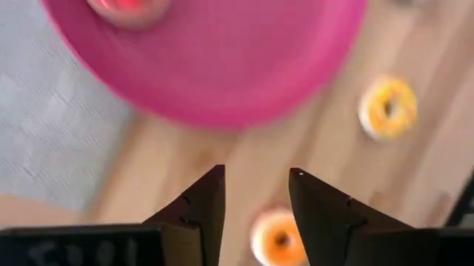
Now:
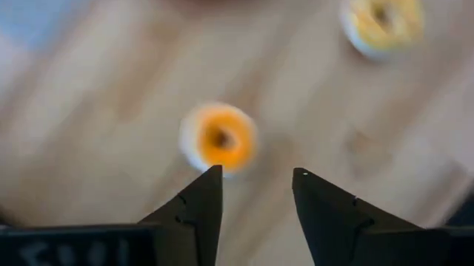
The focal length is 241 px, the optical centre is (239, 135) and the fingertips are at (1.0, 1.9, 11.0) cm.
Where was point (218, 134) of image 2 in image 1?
[281, 238]
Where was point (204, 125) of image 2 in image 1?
[271, 233]
